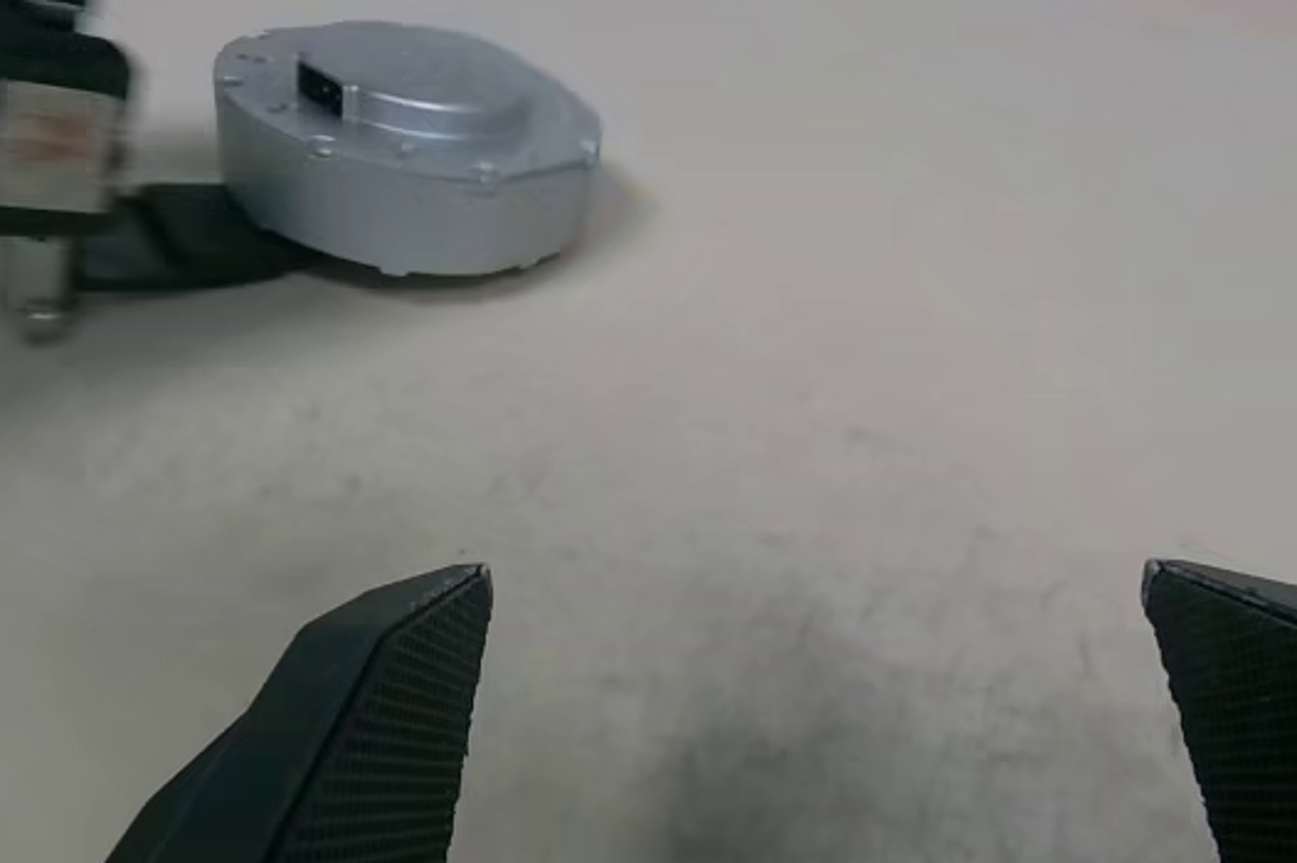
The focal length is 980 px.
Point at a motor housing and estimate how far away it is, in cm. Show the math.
Position in the image: (410, 144)
Opposite edges: (218, 127), (595, 174)
Apparent span = √((595 − 218)² + (174 − 127)²) = 380 px
Physical span ≈ 8.5 cm
Depth = focal length × physical span / apparent span = 980 × 8.5 / 380 = 21.9 cm
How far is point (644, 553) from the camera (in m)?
0.18
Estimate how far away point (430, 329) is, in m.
0.22
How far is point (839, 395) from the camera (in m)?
0.21
